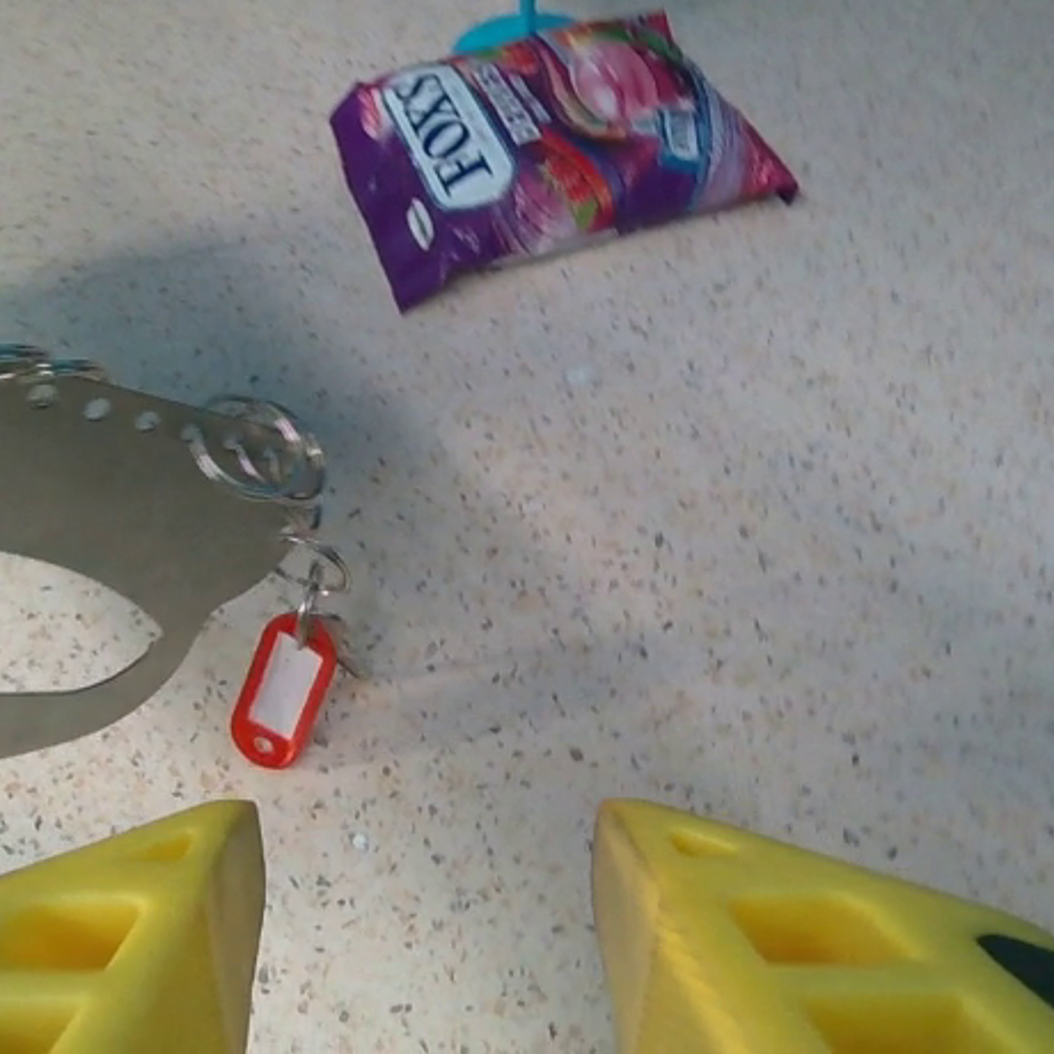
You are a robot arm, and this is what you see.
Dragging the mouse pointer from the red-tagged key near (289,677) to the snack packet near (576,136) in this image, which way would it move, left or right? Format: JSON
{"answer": "right"}
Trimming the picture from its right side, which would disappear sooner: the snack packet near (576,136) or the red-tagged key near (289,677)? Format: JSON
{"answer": "the snack packet"}
